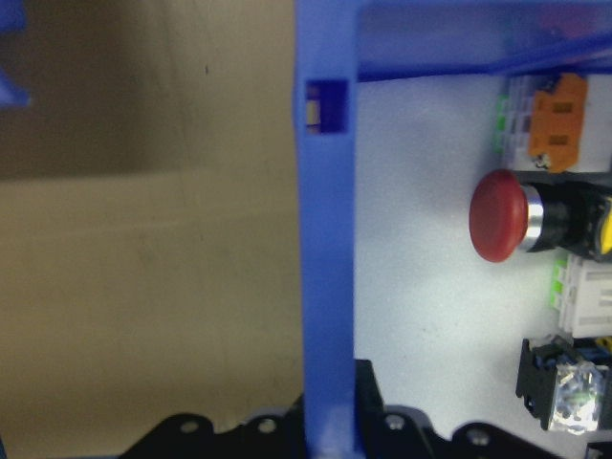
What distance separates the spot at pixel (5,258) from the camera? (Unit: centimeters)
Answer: 33.8 cm
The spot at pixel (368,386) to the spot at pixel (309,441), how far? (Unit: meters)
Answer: 0.034 m
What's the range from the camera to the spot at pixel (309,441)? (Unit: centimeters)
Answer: 10.8 cm
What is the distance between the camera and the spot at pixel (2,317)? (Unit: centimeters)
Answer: 34.9 cm
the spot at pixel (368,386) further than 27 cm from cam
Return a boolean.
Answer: false
